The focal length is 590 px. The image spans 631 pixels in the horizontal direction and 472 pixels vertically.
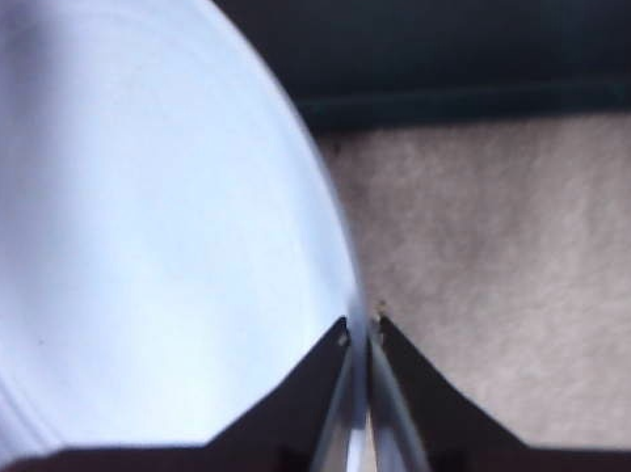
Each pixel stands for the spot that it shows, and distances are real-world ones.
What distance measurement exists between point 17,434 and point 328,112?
15.3 centimetres

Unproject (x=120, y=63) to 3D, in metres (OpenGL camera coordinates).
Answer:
(-0.050, 0.044, -0.156)

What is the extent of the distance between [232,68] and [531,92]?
0.112m

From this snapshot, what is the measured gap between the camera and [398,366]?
0.104 metres

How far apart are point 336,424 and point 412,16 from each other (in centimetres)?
16.6

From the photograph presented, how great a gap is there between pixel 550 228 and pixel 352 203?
2.97 inches

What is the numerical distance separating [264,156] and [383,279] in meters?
0.102

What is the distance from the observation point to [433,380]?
99mm

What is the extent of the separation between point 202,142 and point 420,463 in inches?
3.91

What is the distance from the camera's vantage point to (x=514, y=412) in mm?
206

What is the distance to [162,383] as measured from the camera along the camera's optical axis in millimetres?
182

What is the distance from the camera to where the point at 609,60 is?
18.5 centimetres

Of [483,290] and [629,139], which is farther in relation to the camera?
[483,290]

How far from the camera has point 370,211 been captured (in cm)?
22.9

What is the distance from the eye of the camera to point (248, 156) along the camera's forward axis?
0.144 metres

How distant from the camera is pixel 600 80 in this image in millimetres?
185

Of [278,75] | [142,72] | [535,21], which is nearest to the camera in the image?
[142,72]

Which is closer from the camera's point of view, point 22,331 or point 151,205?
point 151,205

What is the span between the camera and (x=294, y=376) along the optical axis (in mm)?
101

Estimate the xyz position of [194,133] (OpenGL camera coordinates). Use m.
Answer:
(-0.030, 0.026, -0.151)

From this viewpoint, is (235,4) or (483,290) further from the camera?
(235,4)

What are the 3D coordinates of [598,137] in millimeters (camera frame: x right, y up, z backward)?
(94, 33, -190)

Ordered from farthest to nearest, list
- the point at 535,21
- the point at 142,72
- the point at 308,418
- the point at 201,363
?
the point at 535,21, the point at 201,363, the point at 142,72, the point at 308,418
